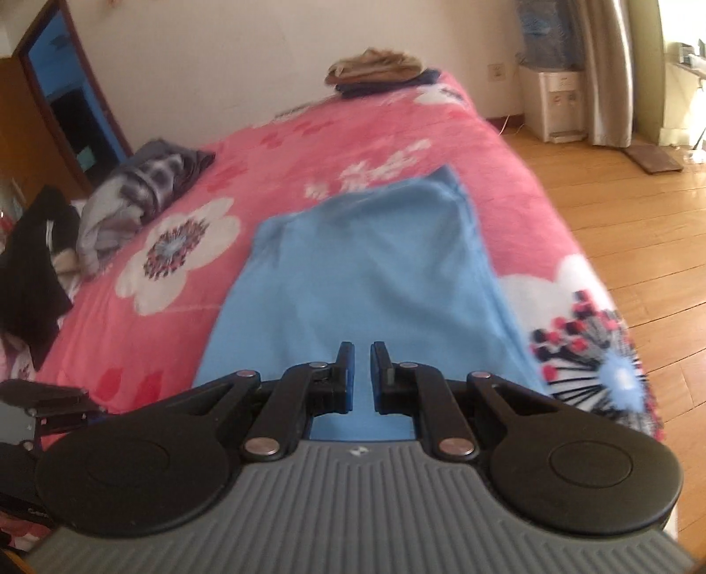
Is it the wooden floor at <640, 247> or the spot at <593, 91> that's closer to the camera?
That's the wooden floor at <640, 247>.
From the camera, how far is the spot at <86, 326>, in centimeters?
The camera is 36.3 centimeters from the spot at <86, 326>.
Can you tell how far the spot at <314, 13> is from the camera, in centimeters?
The depth is 120.1 centimeters.
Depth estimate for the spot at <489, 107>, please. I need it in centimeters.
It's about 144.9 centimeters away.
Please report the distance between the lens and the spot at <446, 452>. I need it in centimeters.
The depth is 5.4 centimeters.
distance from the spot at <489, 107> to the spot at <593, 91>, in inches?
Estimated: 22.8 inches.
